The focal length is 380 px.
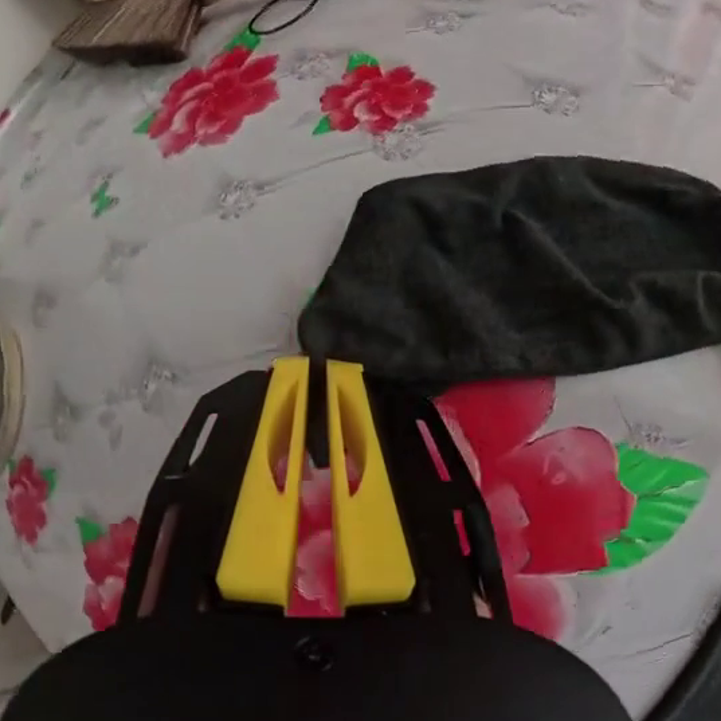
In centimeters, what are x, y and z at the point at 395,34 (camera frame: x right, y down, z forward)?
(3.8, -28.7, 25.9)

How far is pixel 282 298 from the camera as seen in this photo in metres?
0.236

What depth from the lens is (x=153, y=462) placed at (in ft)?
0.785

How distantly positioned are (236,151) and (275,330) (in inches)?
6.45

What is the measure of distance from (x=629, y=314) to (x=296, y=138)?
0.845 ft

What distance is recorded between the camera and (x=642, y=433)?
17.6 cm

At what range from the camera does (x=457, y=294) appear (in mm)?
209

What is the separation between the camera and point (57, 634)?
23.1 cm

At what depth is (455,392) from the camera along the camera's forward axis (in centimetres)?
20.5

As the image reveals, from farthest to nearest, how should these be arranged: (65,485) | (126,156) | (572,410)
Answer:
(126,156)
(65,485)
(572,410)

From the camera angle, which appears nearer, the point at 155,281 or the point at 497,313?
the point at 497,313

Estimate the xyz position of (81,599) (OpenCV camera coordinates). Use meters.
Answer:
(-0.243, 0.216, 0.233)

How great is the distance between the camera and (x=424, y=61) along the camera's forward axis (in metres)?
0.247

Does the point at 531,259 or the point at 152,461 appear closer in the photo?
the point at 531,259

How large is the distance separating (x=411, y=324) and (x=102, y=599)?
1.079ft

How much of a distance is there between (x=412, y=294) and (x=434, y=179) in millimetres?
81

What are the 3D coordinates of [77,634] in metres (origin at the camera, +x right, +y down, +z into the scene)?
(-0.256, 0.259, 0.227)

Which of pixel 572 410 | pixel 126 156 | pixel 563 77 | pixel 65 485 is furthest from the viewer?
pixel 126 156

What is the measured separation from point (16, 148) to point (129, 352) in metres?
0.575

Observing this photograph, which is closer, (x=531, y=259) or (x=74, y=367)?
(x=531, y=259)

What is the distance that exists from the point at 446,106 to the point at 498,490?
25.7 cm

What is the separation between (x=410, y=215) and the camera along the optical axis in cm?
22.2

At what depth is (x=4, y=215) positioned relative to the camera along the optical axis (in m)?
0.377
